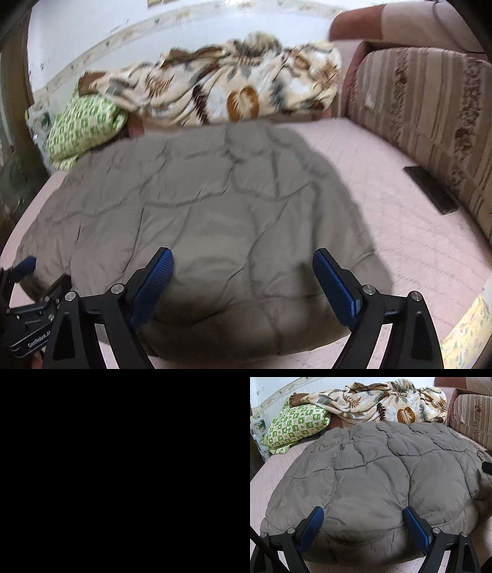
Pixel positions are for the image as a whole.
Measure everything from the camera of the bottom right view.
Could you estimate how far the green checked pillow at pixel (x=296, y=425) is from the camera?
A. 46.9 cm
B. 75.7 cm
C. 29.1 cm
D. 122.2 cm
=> A
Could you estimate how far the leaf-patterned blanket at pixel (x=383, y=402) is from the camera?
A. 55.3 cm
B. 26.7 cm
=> A
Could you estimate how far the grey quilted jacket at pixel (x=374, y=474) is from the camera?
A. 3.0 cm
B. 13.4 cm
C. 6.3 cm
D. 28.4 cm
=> B
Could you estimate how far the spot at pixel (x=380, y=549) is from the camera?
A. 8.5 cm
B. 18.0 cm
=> A
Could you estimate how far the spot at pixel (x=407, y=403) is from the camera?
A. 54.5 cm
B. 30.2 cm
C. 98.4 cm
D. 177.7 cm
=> A
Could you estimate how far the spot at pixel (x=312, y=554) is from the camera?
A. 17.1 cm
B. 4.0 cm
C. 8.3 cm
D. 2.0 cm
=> C
